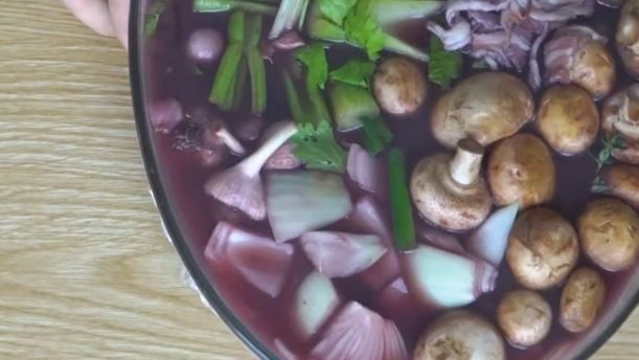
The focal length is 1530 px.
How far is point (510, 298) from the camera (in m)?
0.748
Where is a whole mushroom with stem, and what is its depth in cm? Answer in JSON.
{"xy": [460, 357], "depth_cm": 72.9}
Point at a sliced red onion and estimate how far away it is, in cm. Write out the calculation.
Location: (447, 276)
Endpoints: (404, 269), (495, 285)
Span in pixels = √((495 - 404)² + (285 - 269)²) = 92 px
Physical span ≈ 4.5 cm
Depth = focal length × physical span / span in pixels = 1530 × 4.5 / 92 = 74.8 cm
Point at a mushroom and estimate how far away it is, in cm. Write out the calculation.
Location: (482, 109)
Endpoints: (431, 126), (530, 93)
Span in pixels = √((530 - 431)² + (126 - 93)²) = 104 px
Physical span ≈ 5.2 cm
Depth = focal length × physical span / span in pixels = 1530 × 5.2 / 104 = 76.5 cm
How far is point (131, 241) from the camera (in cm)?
80.2
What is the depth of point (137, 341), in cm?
79.2
